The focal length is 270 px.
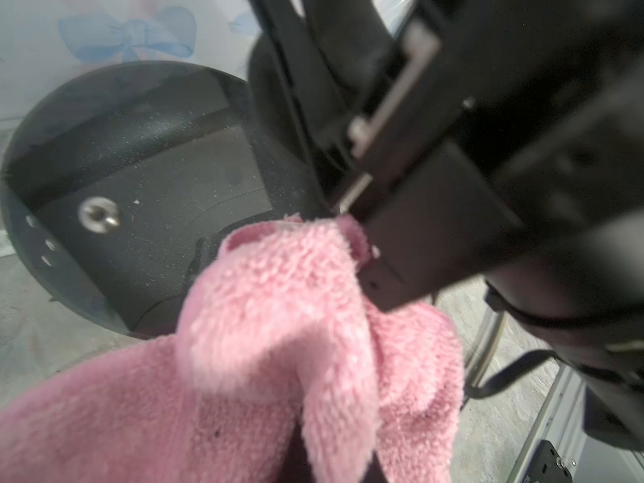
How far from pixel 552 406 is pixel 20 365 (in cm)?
76.7

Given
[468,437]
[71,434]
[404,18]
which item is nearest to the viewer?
[404,18]

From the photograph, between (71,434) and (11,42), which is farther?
(11,42)

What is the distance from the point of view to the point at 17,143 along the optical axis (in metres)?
0.25

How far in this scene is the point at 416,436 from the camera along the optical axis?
0.09m

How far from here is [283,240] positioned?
0.217ft

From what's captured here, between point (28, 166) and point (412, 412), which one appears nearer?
point (412, 412)

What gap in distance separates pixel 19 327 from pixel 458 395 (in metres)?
0.38

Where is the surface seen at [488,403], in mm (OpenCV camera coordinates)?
(278, 252, 435)

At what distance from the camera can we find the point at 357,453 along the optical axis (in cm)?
5.8

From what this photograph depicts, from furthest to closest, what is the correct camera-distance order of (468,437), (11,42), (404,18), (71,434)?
(468,437) → (11,42) → (71,434) → (404,18)

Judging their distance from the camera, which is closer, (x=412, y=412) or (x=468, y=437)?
(x=412, y=412)

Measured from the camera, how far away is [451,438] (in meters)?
0.09

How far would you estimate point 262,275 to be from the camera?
2.44 inches

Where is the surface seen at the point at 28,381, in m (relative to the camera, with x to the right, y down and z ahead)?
(-0.267, 0.120, 0.251)

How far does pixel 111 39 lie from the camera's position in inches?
13.24

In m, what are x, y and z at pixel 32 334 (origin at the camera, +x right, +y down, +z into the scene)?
(-0.276, 0.083, 0.265)

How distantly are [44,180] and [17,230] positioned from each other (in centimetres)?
6.5

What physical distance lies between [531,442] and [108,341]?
634 mm

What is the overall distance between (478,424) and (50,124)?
0.65 m

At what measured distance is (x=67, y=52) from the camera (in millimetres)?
323

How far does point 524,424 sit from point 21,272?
0.72m

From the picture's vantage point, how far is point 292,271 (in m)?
0.06
